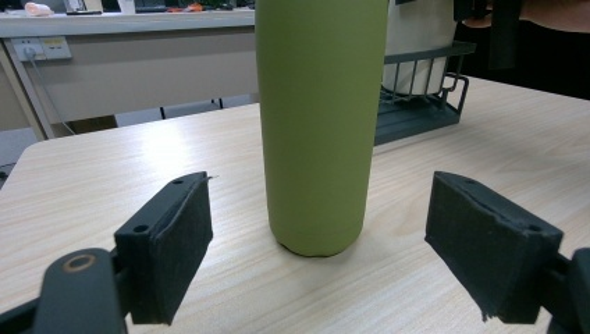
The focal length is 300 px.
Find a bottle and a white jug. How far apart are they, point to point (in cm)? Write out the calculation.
Bottle: pixel (316, 118), depth ~ 16.1 cm
White jug: pixel (418, 42), depth ~ 35.2 cm
Gap across the image ~ 17.9 cm
Depth gap = 35.2 - 16.1 = 19.1 cm
Distance = sqrt(gap across the image**2 + depth gap**2) = sqrt(17.9**2 + 19.1**2) = 26.2 cm
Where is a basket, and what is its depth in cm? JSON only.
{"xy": [418, 105], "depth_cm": 42.7}
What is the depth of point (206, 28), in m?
1.422
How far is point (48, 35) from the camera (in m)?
1.157
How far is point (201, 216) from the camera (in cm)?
9.4
